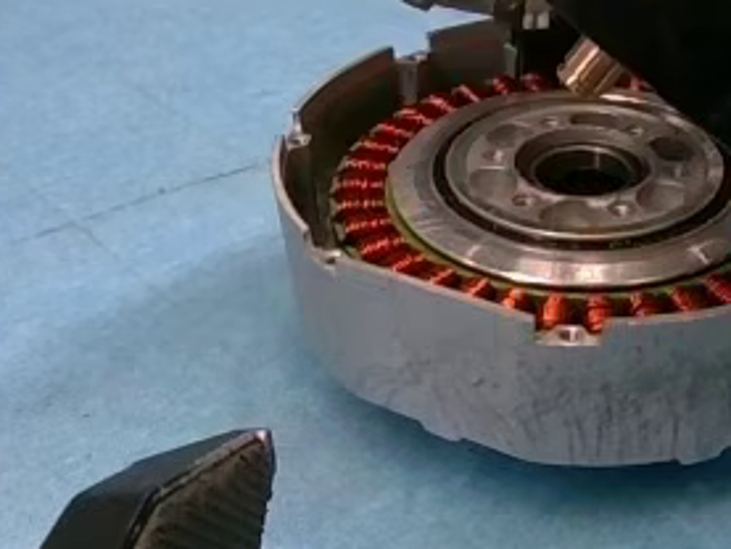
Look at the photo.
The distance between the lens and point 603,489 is fourteen centimetres.
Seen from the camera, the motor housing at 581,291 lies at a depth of fourteen centimetres.
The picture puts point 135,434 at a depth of sixteen centimetres.
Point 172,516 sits eight centimetres from the camera.
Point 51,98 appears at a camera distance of twenty-five centimetres.
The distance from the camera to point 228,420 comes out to sixteen centimetres.
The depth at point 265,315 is eighteen centimetres.
